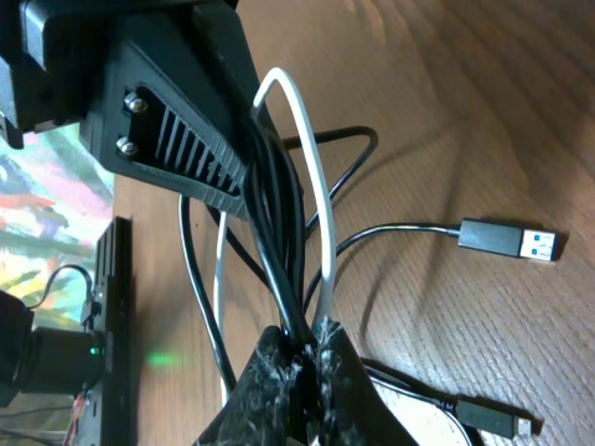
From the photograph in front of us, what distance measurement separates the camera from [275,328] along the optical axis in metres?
0.091

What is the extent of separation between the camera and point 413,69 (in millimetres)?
264

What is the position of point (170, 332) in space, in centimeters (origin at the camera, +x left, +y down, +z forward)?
(12.1, 10.5, 38.3)

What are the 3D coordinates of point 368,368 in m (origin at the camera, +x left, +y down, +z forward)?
(-0.038, 0.078, 0.215)

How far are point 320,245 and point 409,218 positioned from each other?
68 millimetres

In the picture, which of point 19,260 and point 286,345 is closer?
point 286,345

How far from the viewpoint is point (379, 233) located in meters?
0.241

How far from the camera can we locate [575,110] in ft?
0.599

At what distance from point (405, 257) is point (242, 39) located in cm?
14.0

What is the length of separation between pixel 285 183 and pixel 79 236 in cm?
110.6

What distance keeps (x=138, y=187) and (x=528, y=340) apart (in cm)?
54.3

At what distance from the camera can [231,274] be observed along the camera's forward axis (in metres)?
0.340

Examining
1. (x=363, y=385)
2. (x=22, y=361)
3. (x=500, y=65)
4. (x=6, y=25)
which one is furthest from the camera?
(x=22, y=361)

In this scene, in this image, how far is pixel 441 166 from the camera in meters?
0.224

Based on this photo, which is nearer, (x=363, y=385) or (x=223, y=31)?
(x=363, y=385)

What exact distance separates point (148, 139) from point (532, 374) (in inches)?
6.91

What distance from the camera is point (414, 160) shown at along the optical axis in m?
0.239

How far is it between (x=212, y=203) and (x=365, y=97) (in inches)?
7.20

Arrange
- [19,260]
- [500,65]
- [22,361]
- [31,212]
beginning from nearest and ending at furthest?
[500,65]
[22,361]
[31,212]
[19,260]

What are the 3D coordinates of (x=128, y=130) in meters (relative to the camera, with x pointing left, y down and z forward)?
(0.059, -0.032, 0.140)

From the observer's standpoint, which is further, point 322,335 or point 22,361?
point 22,361

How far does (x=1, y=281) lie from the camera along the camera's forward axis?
3.625 feet

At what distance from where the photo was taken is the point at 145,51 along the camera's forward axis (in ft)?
0.393
